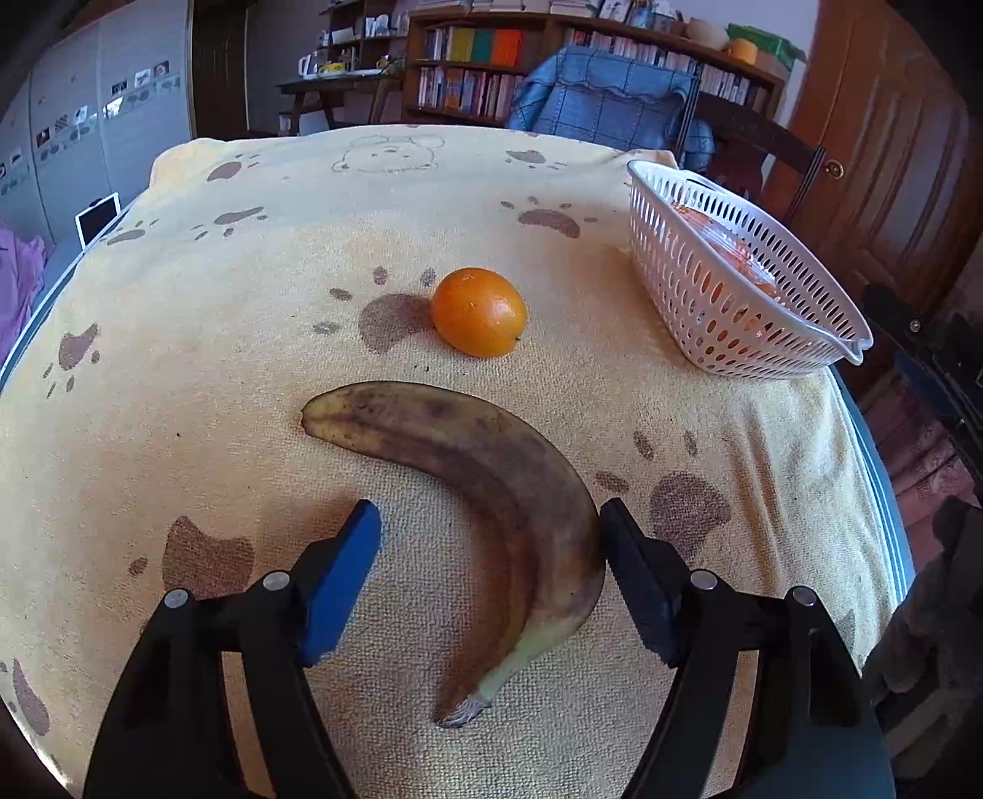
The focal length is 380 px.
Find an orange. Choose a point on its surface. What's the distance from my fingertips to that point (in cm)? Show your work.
Where the fingertips would meet: at (487, 504), depth ~ 13.1 cm
Orange: at (476, 309), depth ~ 14.8 cm
Forward = object depth - fingertip depth = 14.8 - 13.1 = 1.7 cm
Right of the fingertips ~ -0.5 cm
Down from the fingertips ~ -7.3 cm
Distance = sqrt(forward**2 + right**2 + down**2) = sqrt(1.7**2 + (-0.5)**2 + (-7.3)**2) = 7.5 cm
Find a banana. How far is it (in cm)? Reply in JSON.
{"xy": [462, 439], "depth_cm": 11.5}
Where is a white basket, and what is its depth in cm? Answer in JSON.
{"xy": [728, 326], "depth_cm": 14.4}
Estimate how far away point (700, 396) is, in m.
0.179
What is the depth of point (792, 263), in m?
0.208
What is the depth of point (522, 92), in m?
0.916
